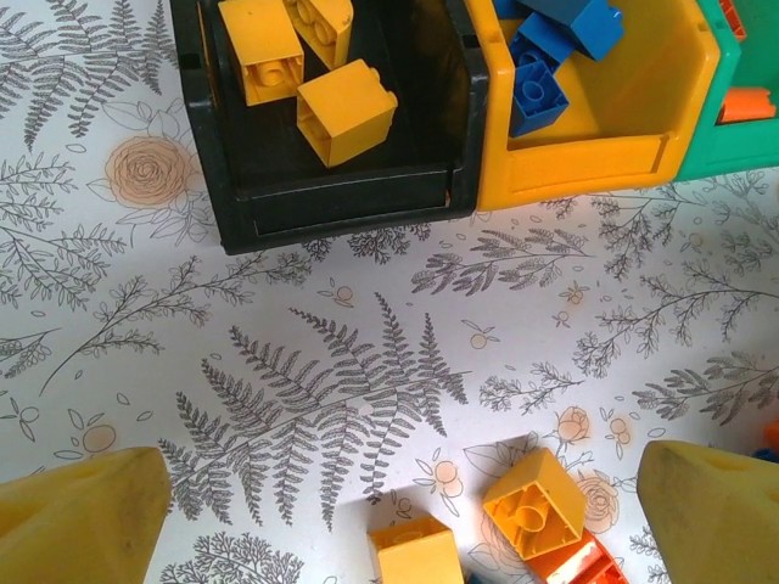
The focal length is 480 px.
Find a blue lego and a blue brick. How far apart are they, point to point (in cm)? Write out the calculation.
Blue lego: pixel (539, 97), depth ≈ 26.4 cm
Blue brick: pixel (537, 41), depth ≈ 26.1 cm
Gap across the image ≈ 3.0 cm
Depth gap = 26.4 - 26.1 = 0.3 cm
Distance = sqrt(gap across the image^2 + depth gap^2) = sqrt(3.0^2 + 0.3^2) = 3.0 cm
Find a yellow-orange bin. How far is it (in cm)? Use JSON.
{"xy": [601, 145], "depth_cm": 23.6}
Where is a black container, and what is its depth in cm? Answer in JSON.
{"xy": [274, 194], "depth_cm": 19.9}
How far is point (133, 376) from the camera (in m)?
0.212
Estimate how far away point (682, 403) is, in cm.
26.0
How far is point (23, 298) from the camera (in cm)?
21.2
